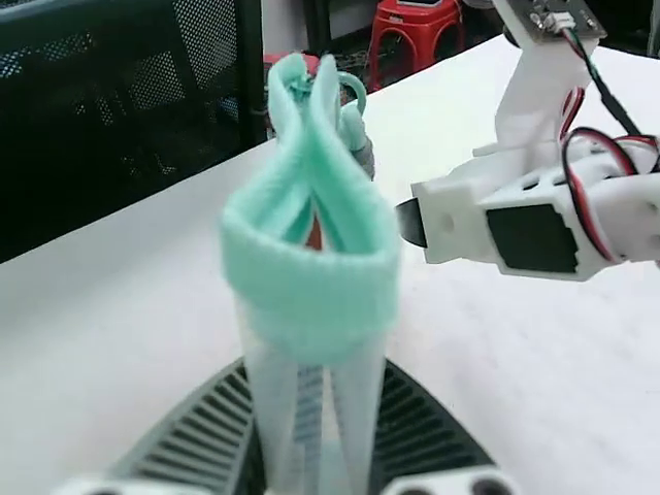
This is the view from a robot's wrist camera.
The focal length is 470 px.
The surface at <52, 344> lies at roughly 32.9 cm from the camera.
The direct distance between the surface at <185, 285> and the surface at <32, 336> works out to 11.1 cm.
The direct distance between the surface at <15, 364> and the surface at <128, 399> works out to 9.3 cm.
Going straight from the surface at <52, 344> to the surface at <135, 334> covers 6.0 cm.
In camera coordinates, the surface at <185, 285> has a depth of 34.8 cm.
